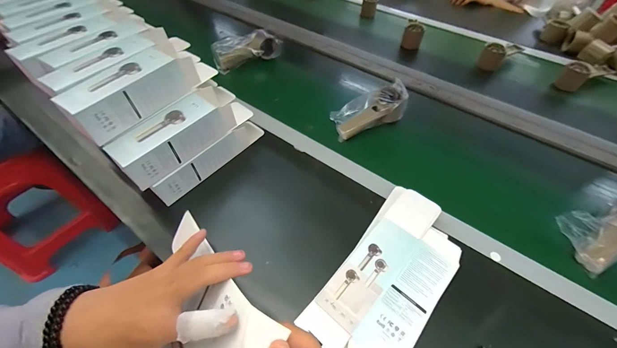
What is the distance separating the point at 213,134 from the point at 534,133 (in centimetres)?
71.7

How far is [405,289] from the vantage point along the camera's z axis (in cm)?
35.5

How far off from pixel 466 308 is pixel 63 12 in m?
0.864

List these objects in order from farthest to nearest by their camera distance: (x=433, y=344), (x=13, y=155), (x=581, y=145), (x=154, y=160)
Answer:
(x=13, y=155) → (x=581, y=145) → (x=154, y=160) → (x=433, y=344)

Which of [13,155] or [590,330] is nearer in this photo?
[590,330]

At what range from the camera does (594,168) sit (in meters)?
0.598

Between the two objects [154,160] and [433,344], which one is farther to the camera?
[154,160]

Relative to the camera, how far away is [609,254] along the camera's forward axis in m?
0.406

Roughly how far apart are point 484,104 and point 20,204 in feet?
5.793

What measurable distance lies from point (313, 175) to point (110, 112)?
32.8cm

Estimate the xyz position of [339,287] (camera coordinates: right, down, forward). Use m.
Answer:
(0.040, 0.147, 0.358)

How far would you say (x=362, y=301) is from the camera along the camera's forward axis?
0.345 metres

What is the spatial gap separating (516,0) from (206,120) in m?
1.329

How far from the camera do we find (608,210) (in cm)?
43.3

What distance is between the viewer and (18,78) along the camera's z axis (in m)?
0.740

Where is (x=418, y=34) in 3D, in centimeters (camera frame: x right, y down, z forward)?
(32.5, -41.1, 81.4)

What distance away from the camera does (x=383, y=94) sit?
23.06 inches

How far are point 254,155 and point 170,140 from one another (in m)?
0.161

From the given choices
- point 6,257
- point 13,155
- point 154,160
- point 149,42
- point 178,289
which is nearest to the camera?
point 178,289

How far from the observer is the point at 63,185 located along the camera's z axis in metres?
1.017

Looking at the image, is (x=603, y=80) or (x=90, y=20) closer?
(x=90, y=20)

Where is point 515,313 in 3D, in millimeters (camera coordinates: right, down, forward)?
(277, 187, 370)

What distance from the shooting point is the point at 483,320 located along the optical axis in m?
0.368
